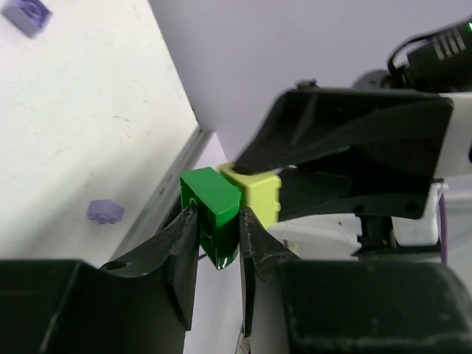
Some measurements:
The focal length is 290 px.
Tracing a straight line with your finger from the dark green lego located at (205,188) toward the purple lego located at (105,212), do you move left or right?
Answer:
left
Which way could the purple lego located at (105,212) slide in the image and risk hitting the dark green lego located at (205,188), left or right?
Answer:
right
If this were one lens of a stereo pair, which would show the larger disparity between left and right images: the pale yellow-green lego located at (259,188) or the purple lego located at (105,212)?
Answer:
the pale yellow-green lego
